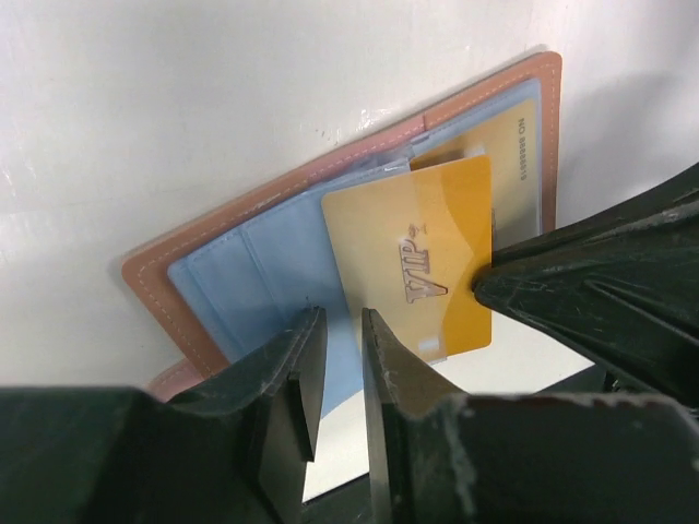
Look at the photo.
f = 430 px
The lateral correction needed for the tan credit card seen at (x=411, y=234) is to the right.
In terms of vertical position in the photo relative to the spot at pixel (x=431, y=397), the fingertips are further up.
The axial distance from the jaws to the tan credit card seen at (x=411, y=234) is 1.8 cm.
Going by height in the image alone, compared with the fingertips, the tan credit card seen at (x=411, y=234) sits higher.
